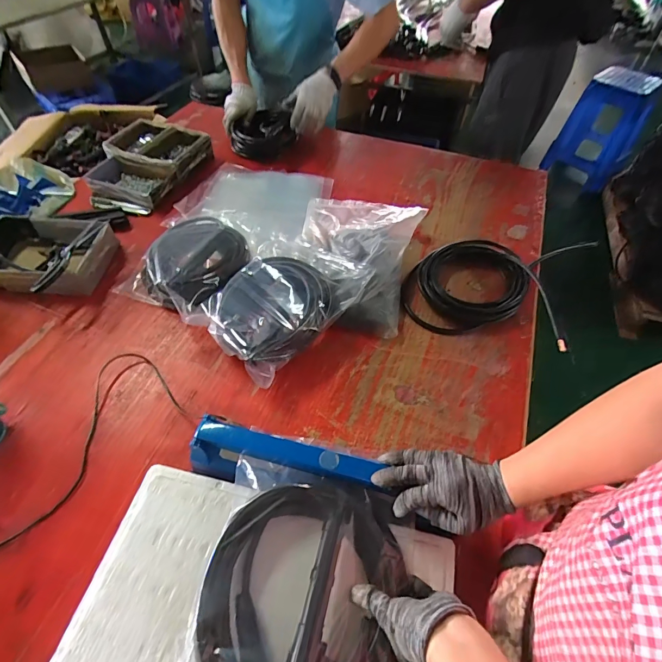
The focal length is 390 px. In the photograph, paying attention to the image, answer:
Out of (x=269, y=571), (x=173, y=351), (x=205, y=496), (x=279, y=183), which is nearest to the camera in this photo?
(x=269, y=571)

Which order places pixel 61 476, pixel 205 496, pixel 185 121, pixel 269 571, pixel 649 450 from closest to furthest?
1. pixel 649 450
2. pixel 269 571
3. pixel 205 496
4. pixel 61 476
5. pixel 185 121

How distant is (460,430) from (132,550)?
502 millimetres

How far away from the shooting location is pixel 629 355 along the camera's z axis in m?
1.429

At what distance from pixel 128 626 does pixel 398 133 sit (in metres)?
2.559

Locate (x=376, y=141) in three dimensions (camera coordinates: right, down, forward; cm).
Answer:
(13.3, -55.6, 112.8)

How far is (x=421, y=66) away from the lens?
149.5 cm

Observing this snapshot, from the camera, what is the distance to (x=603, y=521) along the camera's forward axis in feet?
0.862

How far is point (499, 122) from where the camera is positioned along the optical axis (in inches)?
45.51

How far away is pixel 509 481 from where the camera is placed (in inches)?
16.96

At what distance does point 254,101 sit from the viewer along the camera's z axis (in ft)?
3.915

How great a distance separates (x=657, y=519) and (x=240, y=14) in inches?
56.80

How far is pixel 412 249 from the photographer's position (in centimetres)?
90.4

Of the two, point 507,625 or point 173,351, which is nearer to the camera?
point 507,625

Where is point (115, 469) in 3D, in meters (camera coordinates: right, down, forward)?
(-0.344, 0.221, 0.615)

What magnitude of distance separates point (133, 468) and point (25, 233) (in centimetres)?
60.7

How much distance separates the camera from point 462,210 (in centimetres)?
98.6

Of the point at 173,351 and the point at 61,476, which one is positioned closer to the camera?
the point at 61,476

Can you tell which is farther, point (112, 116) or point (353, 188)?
point (112, 116)

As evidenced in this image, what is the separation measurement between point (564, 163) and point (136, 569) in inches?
89.74

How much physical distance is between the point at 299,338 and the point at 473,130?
0.939m

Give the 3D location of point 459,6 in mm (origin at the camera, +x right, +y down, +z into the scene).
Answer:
(349, -880, 1047)

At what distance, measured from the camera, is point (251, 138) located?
3.544 feet
